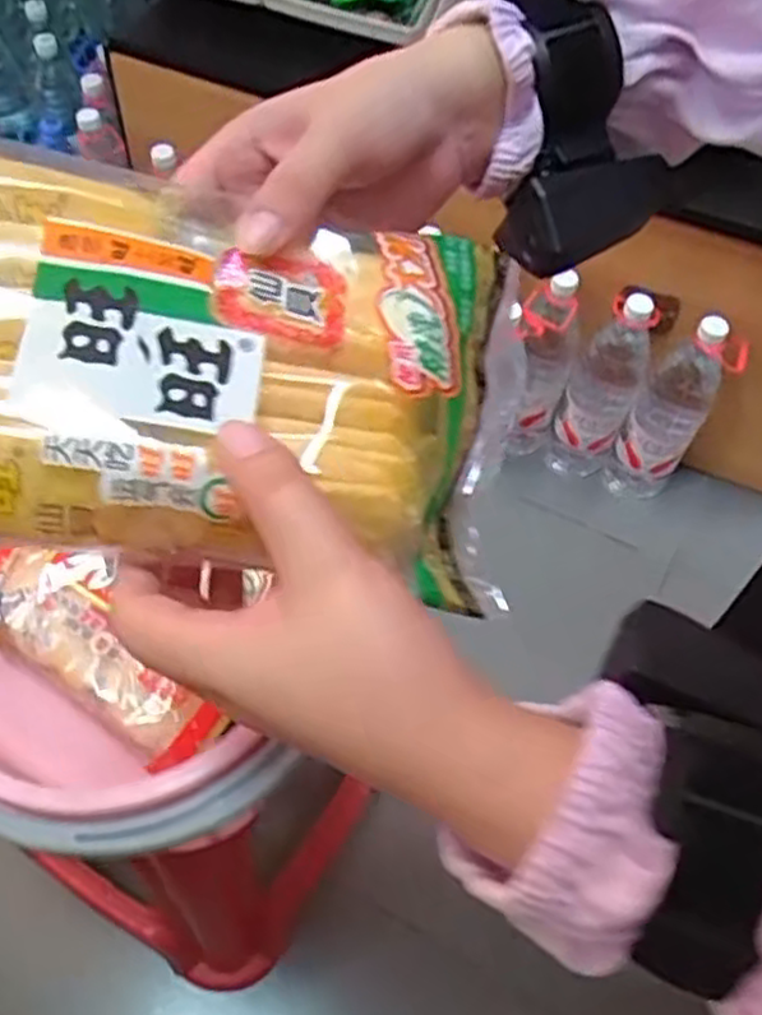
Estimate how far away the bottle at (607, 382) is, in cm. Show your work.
Endpoints: (648, 292), (561, 474)
Actual span ≈ 28.1 cm
Span in pixels = sqrt((648 - 561)^2 + (474 - 292)^2) = 202 px
Focal length ≈ 870 px
Distance = focal length * actual span / span in pixels = 870 * 28.1 / 202 = 121.0 cm
